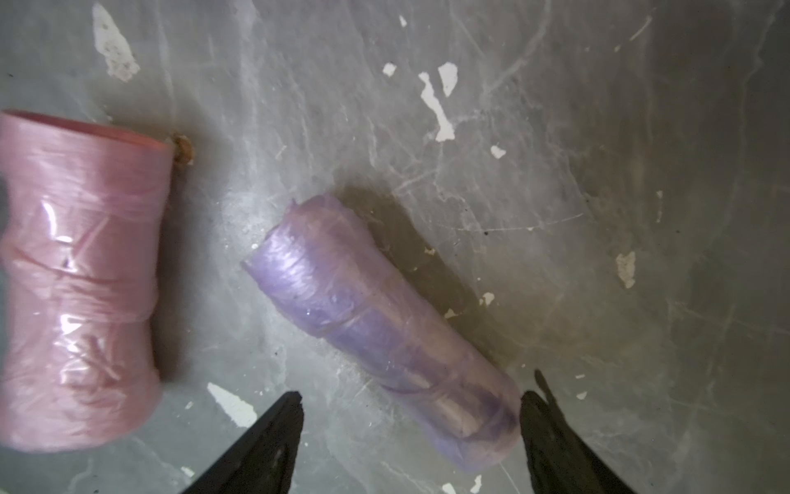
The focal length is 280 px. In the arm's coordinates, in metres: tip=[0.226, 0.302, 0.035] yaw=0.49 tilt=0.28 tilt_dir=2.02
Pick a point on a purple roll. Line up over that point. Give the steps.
Purple roll: at (368, 308)
Spot straight below the gripper: (402, 353)
Error right in the picture: about -0.011 m
Error up in the picture: about 0.032 m
Picture right, in the arm's axes = (cos(yaw), sin(yaw)) = (cos(0.49), sin(0.49)) = (0.882, 0.471)
Picture up, in the arm's axes = (-sin(yaw), cos(yaw)) = (-0.471, 0.882)
Move = error right * picture right + error up * picture up = -0.011 * (0.882, 0.471) + 0.032 * (-0.471, 0.882) = (-0.025, 0.023) m
Goal = tip + move = (0.226, 0.302) + (-0.025, 0.023) = (0.201, 0.325) m
Distance to move = sqrt((-0.025)^2 + 0.023^2) = 0.034 m
Lined up before the move (within 0.02 m)? 0.034 >= 0.02, so no
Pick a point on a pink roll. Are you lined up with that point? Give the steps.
Pink roll: at (81, 278)
Spot straight below the gripper: (402, 353)
Error right in the picture: about -0.100 m
Error up in the picture: about 0.042 m
Picture right, in the arm's axes = (cos(yaw), sin(yaw)) = (cos(0.49), sin(0.49)) = (0.882, 0.471)
Picture up, in the arm's axes = (-sin(yaw), cos(yaw)) = (-0.471, 0.882)
Move = error right * picture right + error up * picture up = -0.100 * (0.882, 0.471) + 0.042 * (-0.471, 0.882) = (-0.108, -0.010) m
Goal = tip + move = (0.226, 0.302) + (-0.108, -0.010) = (0.118, 0.292) m
Distance to move = sqrt((-0.108)^2 + (-0.010)^2) = 0.108 m
Lined up (within 0.02 m)? 0.108 >= 0.02, so no
